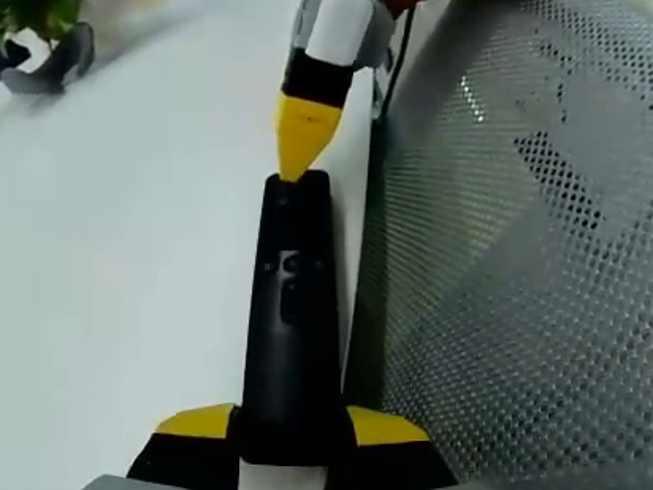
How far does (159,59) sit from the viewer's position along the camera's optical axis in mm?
372

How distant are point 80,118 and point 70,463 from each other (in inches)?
13.78

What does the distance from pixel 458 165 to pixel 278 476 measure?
16.3cm

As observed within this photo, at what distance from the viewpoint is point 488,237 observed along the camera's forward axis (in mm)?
133

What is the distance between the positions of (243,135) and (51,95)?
403 millimetres

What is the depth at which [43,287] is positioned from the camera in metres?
0.153

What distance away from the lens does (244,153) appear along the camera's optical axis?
22.4 centimetres

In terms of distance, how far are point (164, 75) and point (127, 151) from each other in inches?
6.37

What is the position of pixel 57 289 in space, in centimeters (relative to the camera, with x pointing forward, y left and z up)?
(15.3, 16.0, -2.8)

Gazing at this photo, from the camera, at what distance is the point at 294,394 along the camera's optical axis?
0.105 m

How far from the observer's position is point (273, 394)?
105mm

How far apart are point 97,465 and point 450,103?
257 mm

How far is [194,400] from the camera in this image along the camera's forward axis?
4.88 inches

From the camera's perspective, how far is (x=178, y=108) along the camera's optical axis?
27.1cm

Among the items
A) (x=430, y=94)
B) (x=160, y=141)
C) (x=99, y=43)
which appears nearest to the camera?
(x=430, y=94)

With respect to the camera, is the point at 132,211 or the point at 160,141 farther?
the point at 160,141

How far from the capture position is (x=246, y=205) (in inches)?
7.60

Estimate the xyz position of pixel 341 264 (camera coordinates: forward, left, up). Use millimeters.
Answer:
(168, -8, -10)

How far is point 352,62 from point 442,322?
0.380 feet

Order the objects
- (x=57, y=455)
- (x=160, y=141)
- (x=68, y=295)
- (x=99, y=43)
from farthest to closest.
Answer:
(x=99, y=43)
(x=160, y=141)
(x=68, y=295)
(x=57, y=455)

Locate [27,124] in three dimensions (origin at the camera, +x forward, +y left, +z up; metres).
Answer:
(0.299, 0.405, 0.167)

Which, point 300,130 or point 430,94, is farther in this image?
point 430,94

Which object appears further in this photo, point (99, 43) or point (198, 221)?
point (99, 43)
